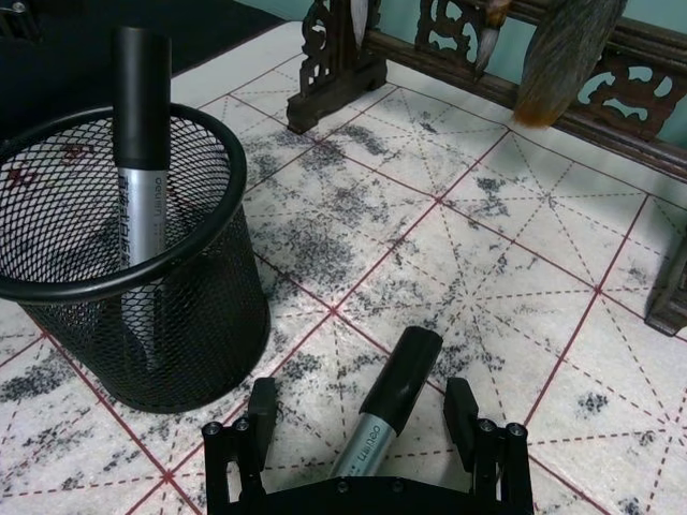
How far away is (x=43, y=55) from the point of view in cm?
36.9

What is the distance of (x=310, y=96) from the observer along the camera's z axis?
29.3 centimetres

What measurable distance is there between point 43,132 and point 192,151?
5.2 cm

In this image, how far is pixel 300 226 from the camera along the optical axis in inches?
9.68

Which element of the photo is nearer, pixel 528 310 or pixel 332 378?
pixel 332 378

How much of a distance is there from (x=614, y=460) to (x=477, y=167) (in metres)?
0.181

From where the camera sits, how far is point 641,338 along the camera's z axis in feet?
0.666

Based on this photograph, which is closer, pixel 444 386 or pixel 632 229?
pixel 444 386

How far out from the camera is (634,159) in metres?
0.212

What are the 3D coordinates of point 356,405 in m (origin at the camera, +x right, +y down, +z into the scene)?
(0.007, 0.064, 0.183)

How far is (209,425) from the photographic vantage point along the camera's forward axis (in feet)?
0.445

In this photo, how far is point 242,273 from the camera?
0.519 feet

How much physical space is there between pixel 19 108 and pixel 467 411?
373mm

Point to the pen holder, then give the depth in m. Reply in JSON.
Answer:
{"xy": [204, 231], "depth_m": 0.118}

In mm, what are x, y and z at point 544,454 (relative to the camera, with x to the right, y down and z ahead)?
(83, 80, 170)

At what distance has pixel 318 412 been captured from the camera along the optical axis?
0.592 feet

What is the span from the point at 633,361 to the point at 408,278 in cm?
11.1

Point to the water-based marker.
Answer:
(389, 402)

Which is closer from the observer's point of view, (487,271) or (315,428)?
(315,428)
